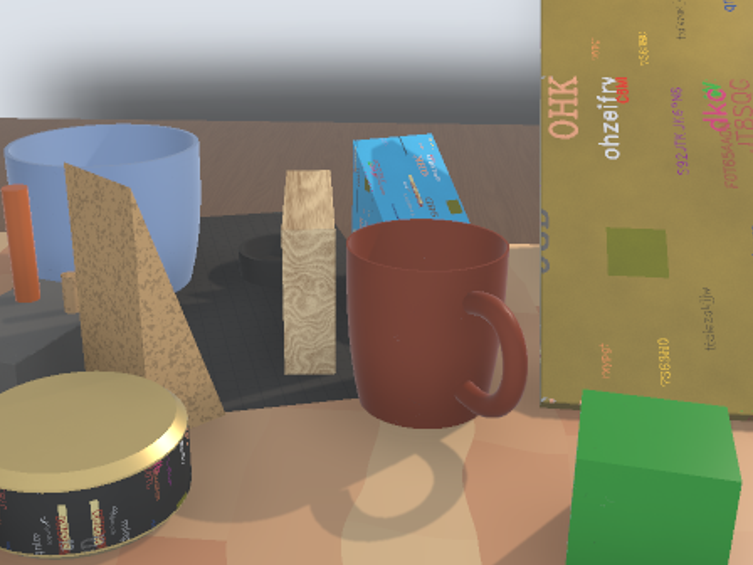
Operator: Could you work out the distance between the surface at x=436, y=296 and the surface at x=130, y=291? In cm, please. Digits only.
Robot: 12.4
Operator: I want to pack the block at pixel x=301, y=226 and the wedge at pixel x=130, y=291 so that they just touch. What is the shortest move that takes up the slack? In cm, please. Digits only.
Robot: 4.5
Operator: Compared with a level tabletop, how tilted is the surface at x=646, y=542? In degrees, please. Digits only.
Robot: 90
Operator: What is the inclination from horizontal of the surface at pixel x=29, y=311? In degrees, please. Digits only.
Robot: 0
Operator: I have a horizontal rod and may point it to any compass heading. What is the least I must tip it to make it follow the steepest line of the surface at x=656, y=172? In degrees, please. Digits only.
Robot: 40
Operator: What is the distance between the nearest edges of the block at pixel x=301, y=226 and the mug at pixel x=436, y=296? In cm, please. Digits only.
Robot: 1.2
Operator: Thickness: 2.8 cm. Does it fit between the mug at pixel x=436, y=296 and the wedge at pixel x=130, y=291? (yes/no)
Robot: yes
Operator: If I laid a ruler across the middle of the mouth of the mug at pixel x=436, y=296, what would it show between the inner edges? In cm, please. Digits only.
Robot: 6.9
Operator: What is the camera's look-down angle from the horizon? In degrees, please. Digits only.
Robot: 21
